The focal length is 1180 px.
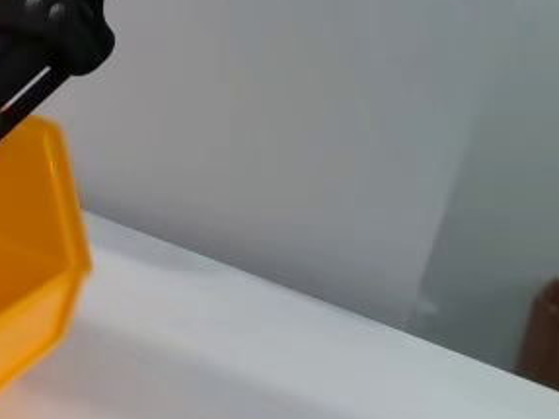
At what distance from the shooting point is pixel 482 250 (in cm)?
272.3

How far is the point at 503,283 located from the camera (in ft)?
8.959

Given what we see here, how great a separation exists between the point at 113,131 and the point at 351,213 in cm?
18.9

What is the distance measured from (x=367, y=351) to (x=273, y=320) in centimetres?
6.2

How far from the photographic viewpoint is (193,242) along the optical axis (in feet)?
2.943

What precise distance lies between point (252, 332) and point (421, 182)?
20.5 cm

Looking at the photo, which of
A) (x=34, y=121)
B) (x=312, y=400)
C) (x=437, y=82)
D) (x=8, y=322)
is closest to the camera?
(x=8, y=322)

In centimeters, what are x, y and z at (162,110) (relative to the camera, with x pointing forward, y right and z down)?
(88.5, -8.8, -7.5)

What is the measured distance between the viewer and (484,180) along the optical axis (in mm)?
2695

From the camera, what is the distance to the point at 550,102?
8.675 ft

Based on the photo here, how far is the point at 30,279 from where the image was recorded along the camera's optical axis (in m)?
0.538

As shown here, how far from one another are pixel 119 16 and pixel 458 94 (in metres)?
0.257

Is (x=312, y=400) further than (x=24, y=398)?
Yes

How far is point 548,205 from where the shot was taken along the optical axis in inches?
105.75

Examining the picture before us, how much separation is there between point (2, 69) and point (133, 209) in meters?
0.542

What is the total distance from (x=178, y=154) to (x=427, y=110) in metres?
0.188

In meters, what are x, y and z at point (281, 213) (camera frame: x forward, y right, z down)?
(0.885, 0.001, 0.003)

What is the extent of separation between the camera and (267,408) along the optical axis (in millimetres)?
623

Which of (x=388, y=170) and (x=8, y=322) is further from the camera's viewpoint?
(x=388, y=170)

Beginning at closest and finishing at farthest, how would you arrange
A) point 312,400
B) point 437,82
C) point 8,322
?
point 8,322
point 312,400
point 437,82

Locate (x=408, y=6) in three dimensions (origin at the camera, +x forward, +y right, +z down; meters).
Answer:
(0.847, 0.092, -0.145)

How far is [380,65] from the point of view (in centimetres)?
85.6

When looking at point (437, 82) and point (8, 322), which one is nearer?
point (8, 322)
